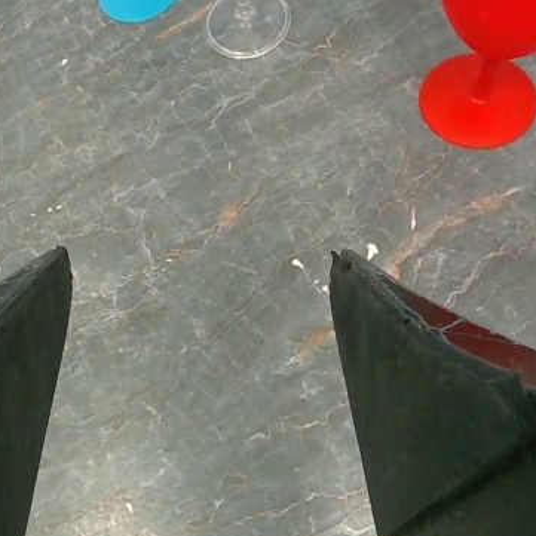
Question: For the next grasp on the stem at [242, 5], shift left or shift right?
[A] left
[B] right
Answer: [B] right

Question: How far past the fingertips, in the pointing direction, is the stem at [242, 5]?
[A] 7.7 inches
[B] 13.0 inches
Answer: [B] 13.0 inches

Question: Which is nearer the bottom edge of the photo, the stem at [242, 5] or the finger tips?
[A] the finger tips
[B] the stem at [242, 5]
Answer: [A] the finger tips

